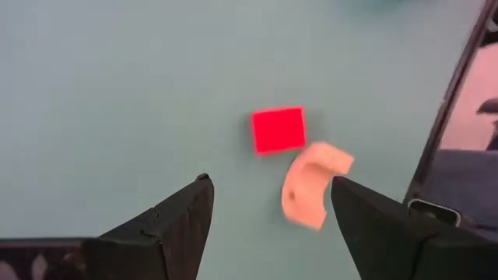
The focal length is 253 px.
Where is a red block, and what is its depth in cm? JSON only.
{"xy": [279, 129], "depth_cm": 17.6}
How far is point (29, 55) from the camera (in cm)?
13.9
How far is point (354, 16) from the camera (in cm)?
21.8
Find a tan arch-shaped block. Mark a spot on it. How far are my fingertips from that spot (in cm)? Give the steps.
Where the fingertips would meet: at (274, 186), depth ≈ 11.0 cm
Tan arch-shaped block: at (313, 183), depth ≈ 18.7 cm
Ahead = object depth - fingertip depth = 18.7 - 11.0 = 7.7 cm
Right of the fingertips ≈ 3.6 cm
Down from the fingertips ≈ 1.1 cm
Total distance = √(ahead² + right² + down²) = √(7.7² + 3.6² + 1.1²) = 8.6 cm
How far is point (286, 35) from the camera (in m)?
0.20
